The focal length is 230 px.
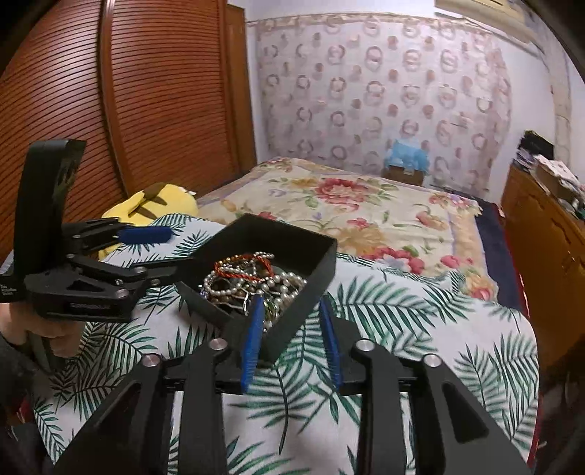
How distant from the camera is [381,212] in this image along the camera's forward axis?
3.082ft

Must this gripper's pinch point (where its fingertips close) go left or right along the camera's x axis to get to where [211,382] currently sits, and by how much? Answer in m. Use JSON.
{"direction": "left", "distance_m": 0.027}

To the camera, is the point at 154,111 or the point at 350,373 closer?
the point at 350,373

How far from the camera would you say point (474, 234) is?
762 millimetres

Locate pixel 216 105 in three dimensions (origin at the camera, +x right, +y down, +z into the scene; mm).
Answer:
(-411, -780, 1015)

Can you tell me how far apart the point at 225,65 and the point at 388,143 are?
1.437m

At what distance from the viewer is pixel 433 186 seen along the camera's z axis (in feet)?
5.420

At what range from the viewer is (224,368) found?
0.232 feet

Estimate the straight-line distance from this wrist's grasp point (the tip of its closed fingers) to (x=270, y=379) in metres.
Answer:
0.093

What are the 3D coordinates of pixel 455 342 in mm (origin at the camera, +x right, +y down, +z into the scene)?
(170, 99, 172)

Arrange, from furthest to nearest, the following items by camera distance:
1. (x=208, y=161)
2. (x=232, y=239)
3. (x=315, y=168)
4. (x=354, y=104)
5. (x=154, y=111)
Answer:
(x=354, y=104), (x=315, y=168), (x=208, y=161), (x=154, y=111), (x=232, y=239)

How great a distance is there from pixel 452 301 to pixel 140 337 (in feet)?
1.202

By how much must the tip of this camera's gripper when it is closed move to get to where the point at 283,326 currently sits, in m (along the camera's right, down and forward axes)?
(-0.008, 0.028, 0.043)

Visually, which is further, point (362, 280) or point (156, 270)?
point (362, 280)

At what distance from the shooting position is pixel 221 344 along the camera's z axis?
3.09 inches

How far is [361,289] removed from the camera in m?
0.243

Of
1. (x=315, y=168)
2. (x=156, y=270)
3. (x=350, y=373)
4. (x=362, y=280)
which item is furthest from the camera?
(x=315, y=168)

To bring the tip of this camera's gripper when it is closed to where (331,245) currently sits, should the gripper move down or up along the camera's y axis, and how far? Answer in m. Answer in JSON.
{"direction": "up", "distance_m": 0.037}

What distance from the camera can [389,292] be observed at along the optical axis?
0.768 ft

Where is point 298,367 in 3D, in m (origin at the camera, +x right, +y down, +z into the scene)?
(0.006, 0.108, 0.180)

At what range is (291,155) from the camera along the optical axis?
2163 mm

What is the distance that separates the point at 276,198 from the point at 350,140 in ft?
3.941

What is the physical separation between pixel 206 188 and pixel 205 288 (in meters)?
1.070

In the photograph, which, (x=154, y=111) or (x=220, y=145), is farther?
(x=220, y=145)

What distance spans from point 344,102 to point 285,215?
1398mm

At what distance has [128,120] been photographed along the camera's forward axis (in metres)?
0.614

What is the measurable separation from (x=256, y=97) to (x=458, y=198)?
6.509 feet
